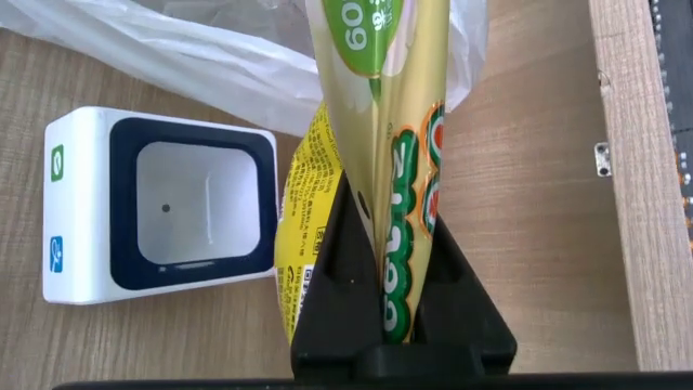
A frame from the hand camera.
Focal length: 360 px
**Where along the depth axis is the bag @ 217,54, counting from the camera? Tell me briefly.**
Depth: 22.2 cm.

**What's the camera depth reading for pixel 622,85? Tell me briefly.**
Close to 18.2 cm.

**What depth would a depth sensor at the camera report for pixel 457,113? Answer in a sentence.**
Pixel 457,113 sits about 40.2 cm away.

